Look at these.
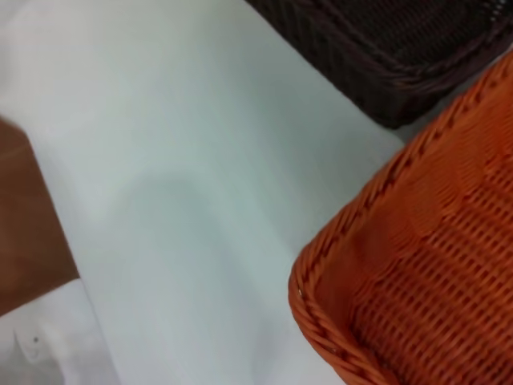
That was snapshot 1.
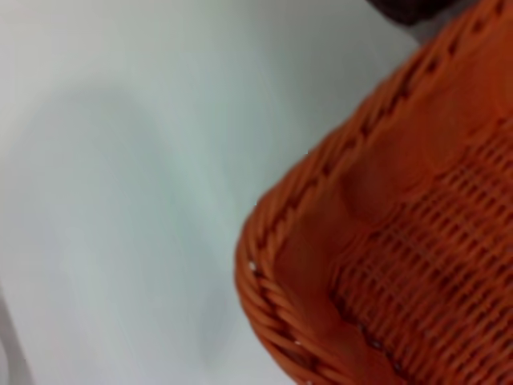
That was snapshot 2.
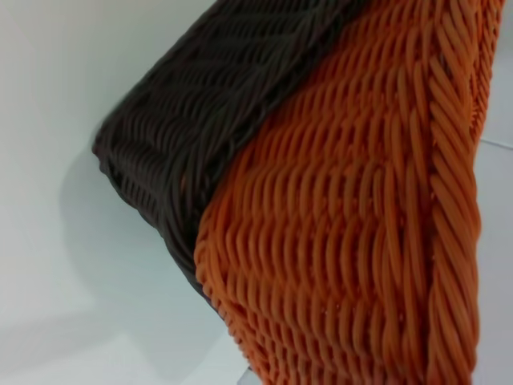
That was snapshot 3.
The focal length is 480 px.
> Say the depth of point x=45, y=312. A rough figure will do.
25cm.
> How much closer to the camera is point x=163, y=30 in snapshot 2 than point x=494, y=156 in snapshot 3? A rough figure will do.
24cm.
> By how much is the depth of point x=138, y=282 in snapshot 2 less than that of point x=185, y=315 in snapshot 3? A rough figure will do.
8cm.
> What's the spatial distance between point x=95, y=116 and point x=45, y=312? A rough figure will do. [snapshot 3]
10cm.
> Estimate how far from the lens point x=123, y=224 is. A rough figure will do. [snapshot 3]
27cm.
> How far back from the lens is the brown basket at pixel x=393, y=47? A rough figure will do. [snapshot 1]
39cm.
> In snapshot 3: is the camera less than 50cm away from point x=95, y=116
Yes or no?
Yes.
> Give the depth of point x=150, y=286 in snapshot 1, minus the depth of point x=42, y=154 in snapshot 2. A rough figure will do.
7cm.
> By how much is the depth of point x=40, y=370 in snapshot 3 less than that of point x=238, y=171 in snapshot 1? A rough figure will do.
11cm.
